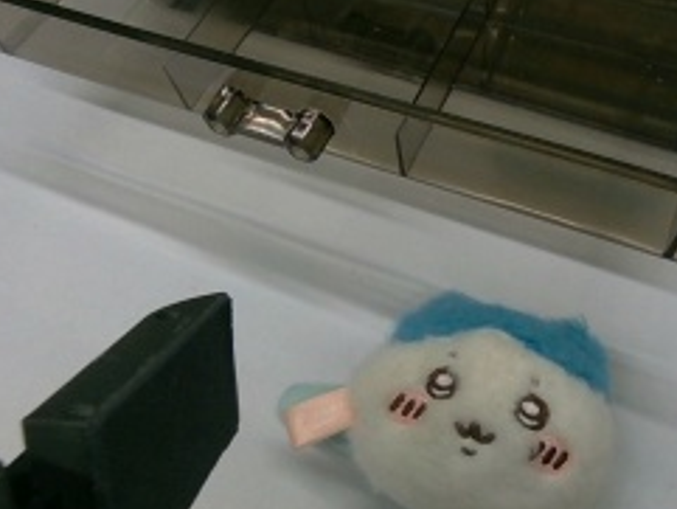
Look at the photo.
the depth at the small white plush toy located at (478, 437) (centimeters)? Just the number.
12.5
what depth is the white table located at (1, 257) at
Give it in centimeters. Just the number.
21.6
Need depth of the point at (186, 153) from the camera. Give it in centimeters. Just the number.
23.0
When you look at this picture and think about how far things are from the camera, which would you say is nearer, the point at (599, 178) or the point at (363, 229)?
point at (599, 178)
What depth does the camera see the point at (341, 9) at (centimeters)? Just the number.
21.5
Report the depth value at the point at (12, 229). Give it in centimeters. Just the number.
22.2
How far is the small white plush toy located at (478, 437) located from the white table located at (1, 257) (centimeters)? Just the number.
17.0
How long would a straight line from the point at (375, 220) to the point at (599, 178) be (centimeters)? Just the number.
8.6
